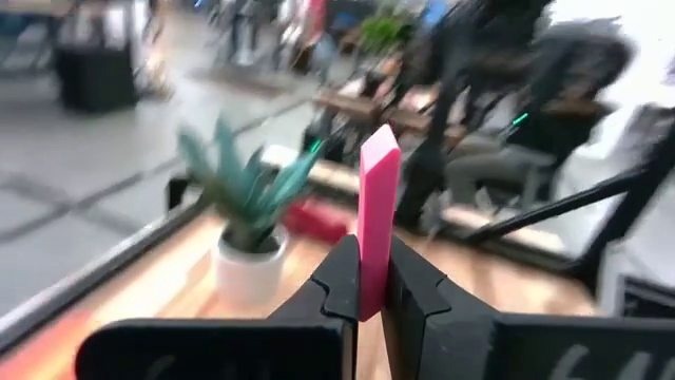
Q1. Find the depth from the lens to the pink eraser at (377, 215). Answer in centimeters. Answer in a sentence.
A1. The camera is separated from the pink eraser at (377, 215) by 8.2 centimeters.

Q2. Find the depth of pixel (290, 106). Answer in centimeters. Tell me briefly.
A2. The camera is separated from pixel (290, 106) by 454.6 centimeters.

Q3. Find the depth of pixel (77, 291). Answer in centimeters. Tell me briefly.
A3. The camera is separated from pixel (77, 291) by 41.9 centimeters.

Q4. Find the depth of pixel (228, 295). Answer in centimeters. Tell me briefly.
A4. The camera is separated from pixel (228, 295) by 46.1 centimeters.

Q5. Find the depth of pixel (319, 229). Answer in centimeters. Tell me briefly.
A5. The camera is separated from pixel (319, 229) by 61.6 centimeters.

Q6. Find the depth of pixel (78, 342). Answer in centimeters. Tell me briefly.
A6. The camera is separated from pixel (78, 342) by 36.2 centimeters.

